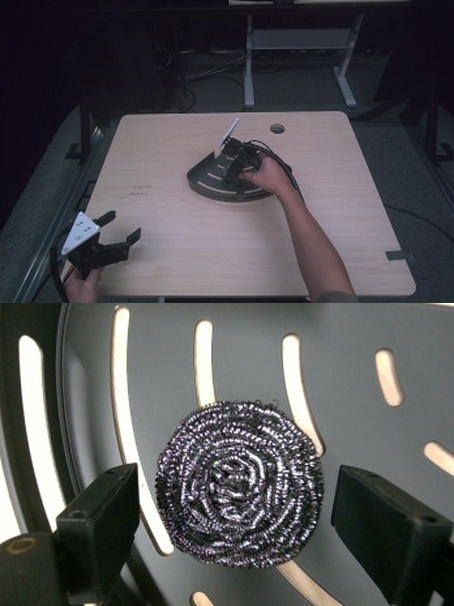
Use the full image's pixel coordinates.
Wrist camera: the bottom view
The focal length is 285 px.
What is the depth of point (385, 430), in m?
0.126
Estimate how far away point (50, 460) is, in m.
0.139
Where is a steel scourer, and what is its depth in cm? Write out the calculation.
Pixel: (240, 482)
Opposite edges: (239, 401), (239, 565)
Span in the image = 565 - 401 = 164 px
Actual span ≈ 5.6 cm
Depth = focal length · actual span / span in the image = 285 · 5.6 / 164 = 9.7 cm
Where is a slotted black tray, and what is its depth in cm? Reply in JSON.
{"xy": [389, 343], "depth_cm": 12.7}
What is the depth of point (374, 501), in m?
0.077
